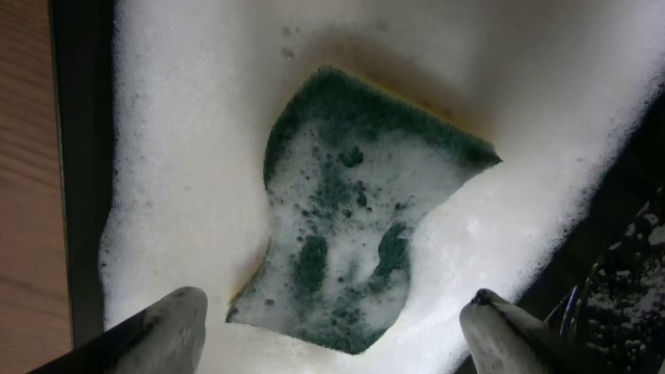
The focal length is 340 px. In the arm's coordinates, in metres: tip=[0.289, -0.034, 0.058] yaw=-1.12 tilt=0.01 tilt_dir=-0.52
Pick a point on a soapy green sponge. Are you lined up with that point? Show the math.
Soapy green sponge: at (353, 208)
Where the gripper would land: (330, 229)
Offset right in the image ≈ 0.008 m
Offset up in the image ≈ 0.010 m
Image right, in the arm's axes = (cos(yaw), sin(yaw)) = (cos(-1.12), sin(-1.12)) = (0.436, -0.900)
Image up, in the arm's axes = (-sin(yaw), cos(yaw)) = (0.900, 0.436)
Move = offset right × image right + offset up × image up = 0.008 × (0.436, -0.900) + 0.010 × (0.900, 0.436) = (0.012, -0.003) m
Target = tip + move = (0.289, -0.034) + (0.012, -0.003) = (0.301, -0.037) m
Length of the move = √(0.012² + (-0.003)²) = 0.012 m
Lined up (within 0.02 m)? 0.012 < 0.02, so yes
